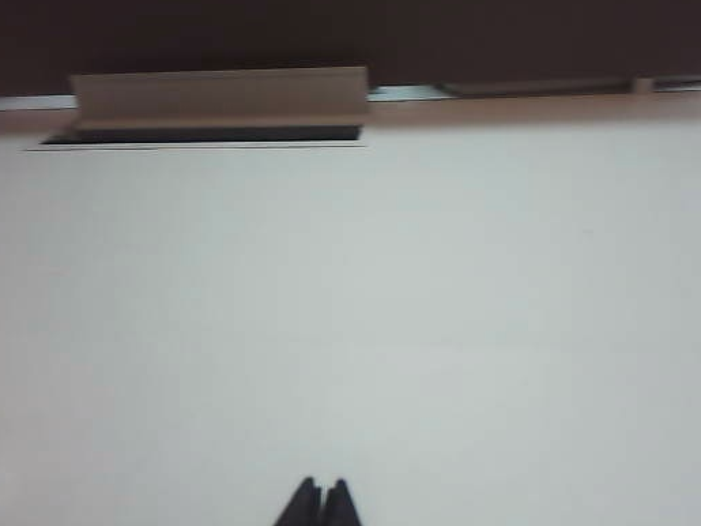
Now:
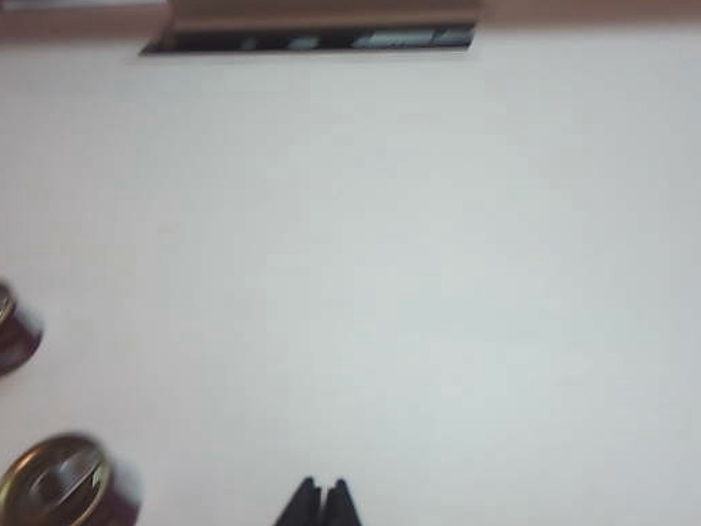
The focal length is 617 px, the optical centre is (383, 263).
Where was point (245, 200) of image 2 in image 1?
[137, 248]
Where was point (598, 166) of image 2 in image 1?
[470, 214]
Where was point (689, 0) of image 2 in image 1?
[540, 110]
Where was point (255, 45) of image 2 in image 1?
[158, 140]
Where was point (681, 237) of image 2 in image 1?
[541, 258]
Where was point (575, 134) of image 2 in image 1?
[449, 193]
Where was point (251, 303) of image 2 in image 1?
[135, 326]
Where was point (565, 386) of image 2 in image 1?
[444, 369]
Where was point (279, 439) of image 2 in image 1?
[155, 434]
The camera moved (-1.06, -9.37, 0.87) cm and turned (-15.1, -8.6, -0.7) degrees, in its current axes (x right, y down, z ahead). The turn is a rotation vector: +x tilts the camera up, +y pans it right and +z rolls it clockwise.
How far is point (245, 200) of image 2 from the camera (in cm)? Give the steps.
Match in image 1: (137, 248)
Lens distortion: small
With the camera's turn undone = (137, 248) rotated by (15.1, 8.6, 0.7) degrees = (233, 82)
Shift in y = 82 - 200 = -118 px
Pixels from centre = 82 - 263 = -181 px
Depth = (focal length × move down - pixels from centre × move ahead) / shift = (617 × (-9.37) - (-181) × 0.87) / (-118) = (-5781.29 - (-157.47)) / (-118) = -5623.82 / (-118) = 47.7 cm
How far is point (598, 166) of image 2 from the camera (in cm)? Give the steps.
Match in image 1: (470, 214)
Lens distortion: small
With the camera's turn undone = (470, 214) rotated by (15.1, 8.6, 0.7) degrees = (578, 39)
Shift in y = 39 - 166 = -127 px
Pixels from centre = 39 - 263 = -224 px
Depth = (focal length × move down - pixels from centre × move ahead) / shift = (617 × (-9.37) - (-224) × 0.87) / (-127) = (-5781.29 - (-194.88)) / (-127) = -5586.41 / (-127) = 44.0 cm
